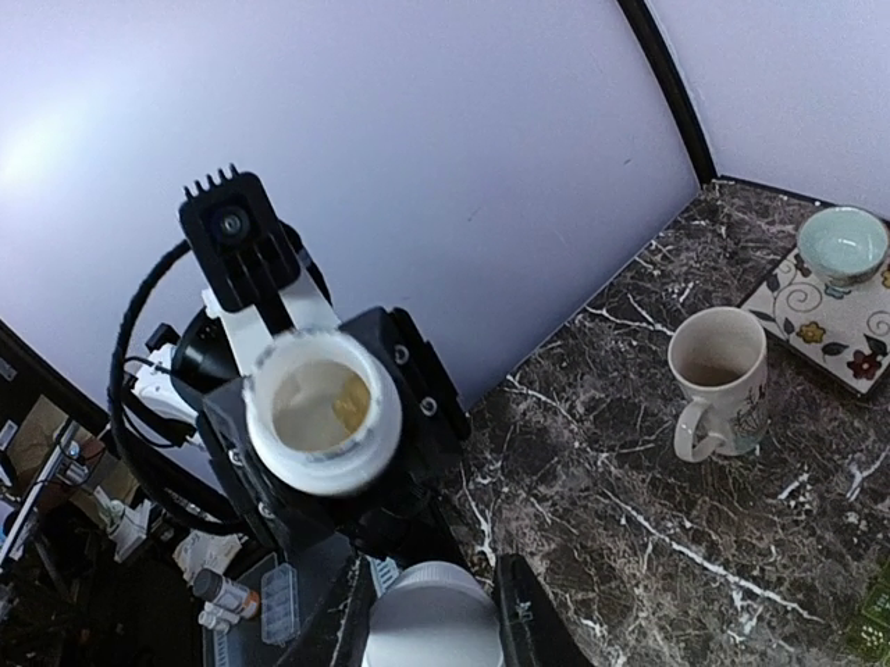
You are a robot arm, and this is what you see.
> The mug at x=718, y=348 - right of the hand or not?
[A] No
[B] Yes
B
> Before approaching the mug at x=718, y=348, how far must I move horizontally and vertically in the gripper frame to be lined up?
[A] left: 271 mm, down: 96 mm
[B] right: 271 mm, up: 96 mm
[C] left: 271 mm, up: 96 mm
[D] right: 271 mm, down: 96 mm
D
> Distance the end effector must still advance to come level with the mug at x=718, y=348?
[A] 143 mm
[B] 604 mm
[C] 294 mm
C
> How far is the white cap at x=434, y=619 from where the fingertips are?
16 mm
